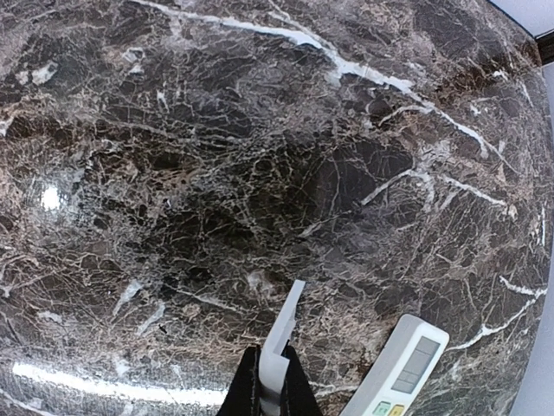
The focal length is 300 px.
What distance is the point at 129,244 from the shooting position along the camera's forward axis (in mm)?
132

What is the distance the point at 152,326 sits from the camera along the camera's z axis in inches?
5.26

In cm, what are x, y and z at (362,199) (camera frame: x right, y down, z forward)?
(5.1, -0.5, 15.8)

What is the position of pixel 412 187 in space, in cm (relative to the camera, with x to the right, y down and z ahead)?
(8.7, -1.3, 16.6)

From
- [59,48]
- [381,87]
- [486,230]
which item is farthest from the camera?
[486,230]

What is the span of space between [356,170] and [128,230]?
4.81 inches

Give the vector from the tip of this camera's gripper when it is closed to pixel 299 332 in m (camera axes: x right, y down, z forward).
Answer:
(0.016, 0.015, 0.057)

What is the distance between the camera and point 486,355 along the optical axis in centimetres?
18.9

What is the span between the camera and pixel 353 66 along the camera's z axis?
0.157 meters

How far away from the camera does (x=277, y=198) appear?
147mm

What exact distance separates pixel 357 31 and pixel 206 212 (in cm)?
14.3

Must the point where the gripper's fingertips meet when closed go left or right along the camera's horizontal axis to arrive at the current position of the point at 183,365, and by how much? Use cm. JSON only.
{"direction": "left", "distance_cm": 4.5}

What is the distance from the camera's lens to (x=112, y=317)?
129 millimetres

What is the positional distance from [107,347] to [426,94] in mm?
245

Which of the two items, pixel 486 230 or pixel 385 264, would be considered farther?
pixel 486 230

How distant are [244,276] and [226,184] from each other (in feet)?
0.150

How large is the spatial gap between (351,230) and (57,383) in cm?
19.2

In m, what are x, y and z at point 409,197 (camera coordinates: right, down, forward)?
(0.084, -0.007, 0.165)

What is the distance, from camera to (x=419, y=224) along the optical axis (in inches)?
6.57

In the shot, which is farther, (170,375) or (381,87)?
(381,87)

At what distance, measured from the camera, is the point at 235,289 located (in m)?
0.143

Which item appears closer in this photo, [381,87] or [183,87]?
[183,87]

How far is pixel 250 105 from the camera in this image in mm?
144

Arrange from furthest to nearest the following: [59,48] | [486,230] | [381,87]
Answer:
[486,230] → [381,87] → [59,48]

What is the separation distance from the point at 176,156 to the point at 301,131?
0.212 feet

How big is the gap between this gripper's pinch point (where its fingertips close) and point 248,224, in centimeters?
6.8

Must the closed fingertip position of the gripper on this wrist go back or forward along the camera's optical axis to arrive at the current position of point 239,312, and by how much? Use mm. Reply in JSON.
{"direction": "forward", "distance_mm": 50}
